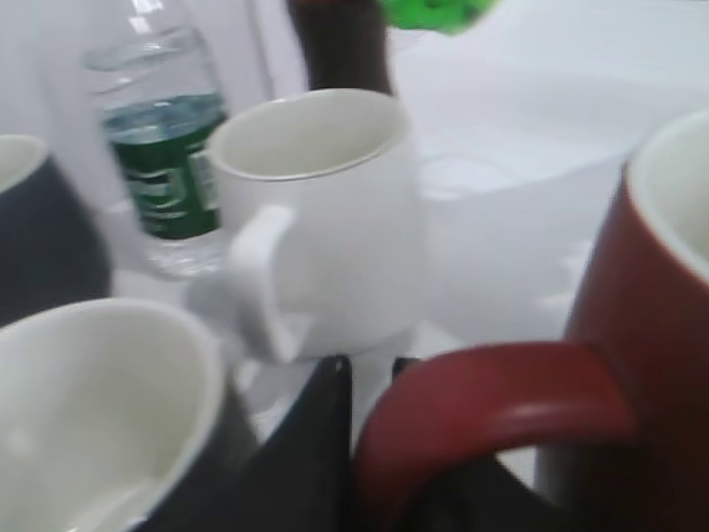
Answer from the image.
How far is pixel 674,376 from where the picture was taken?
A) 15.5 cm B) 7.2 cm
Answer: B
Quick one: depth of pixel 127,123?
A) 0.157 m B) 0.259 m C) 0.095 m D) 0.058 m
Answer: B
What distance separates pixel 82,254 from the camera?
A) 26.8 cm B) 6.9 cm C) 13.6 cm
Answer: A
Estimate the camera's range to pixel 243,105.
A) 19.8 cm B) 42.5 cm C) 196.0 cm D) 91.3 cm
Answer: B
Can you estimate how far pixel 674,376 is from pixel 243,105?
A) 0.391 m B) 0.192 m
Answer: A
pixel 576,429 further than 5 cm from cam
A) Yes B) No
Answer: A
